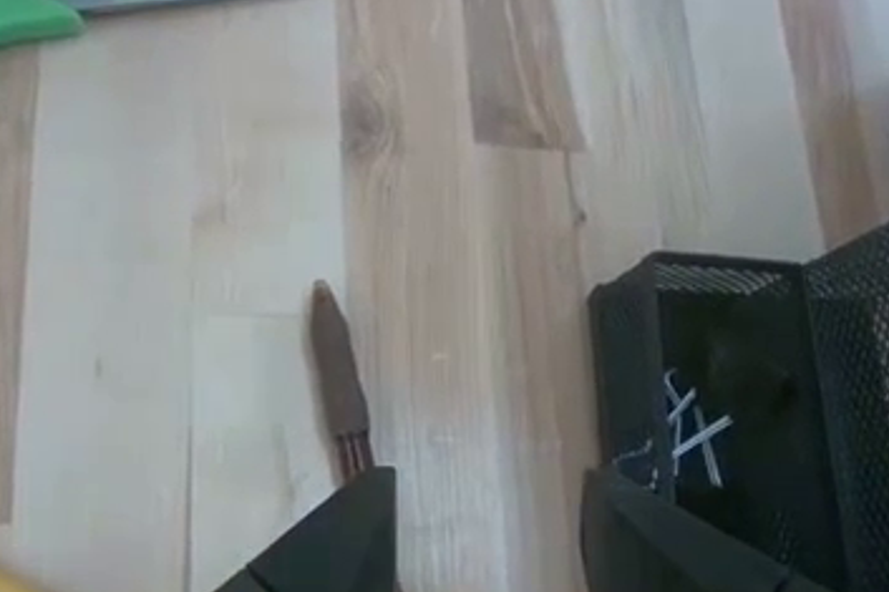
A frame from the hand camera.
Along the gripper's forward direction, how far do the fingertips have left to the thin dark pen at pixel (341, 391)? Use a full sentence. Along the gripper's pointing direction, the thin dark pen at pixel (341, 391) lies ahead of the fingertips by 11.7 centimetres.
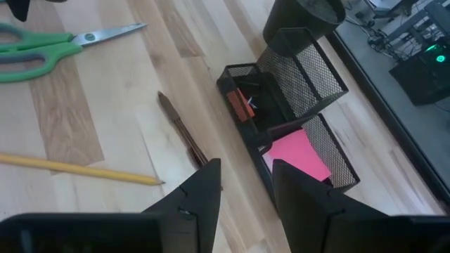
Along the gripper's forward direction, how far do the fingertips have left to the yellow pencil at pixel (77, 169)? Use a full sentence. Along the gripper's pointing direction, the yellow pencil at pixel (77, 169) lies ahead of the fingertips by 9.5 centimetres.
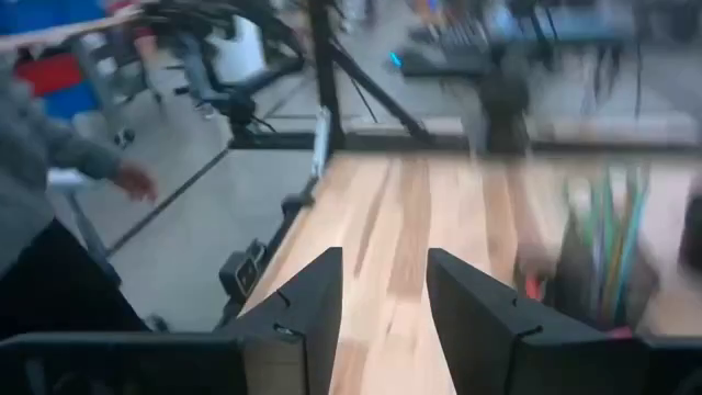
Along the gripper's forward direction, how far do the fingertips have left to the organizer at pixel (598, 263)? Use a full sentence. Along the gripper's pointing direction, the organizer at pixel (598, 263) lies ahead of the fingertips by 23.5 centimetres.
